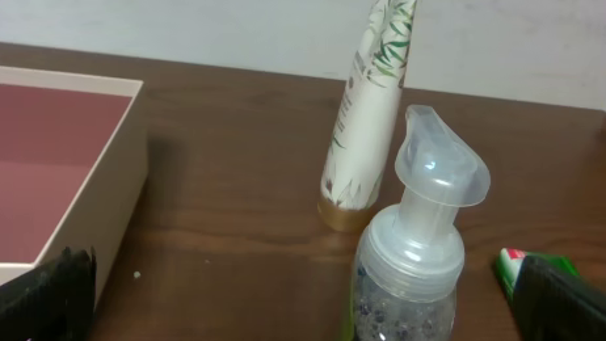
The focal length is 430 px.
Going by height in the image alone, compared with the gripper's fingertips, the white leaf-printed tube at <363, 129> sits higher.
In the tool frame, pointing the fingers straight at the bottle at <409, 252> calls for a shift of 4 centimeters to the right and 4 centimeters down.
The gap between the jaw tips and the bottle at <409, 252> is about 8 centimeters.
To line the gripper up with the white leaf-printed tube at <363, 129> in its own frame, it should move 4 centimeters to the right and 5 centimeters down.
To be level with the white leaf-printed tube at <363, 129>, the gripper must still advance 21 centimeters.
